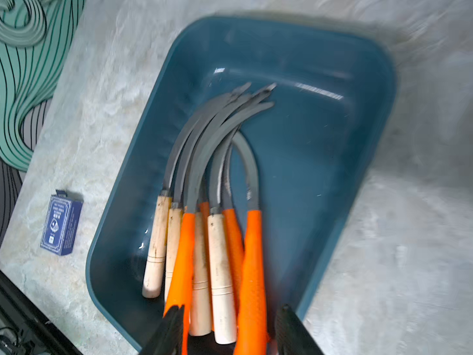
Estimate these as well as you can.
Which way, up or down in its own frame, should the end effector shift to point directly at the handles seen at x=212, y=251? down
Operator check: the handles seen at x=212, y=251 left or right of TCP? left
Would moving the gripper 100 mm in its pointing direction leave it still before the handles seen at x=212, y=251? yes
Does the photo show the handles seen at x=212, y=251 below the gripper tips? no
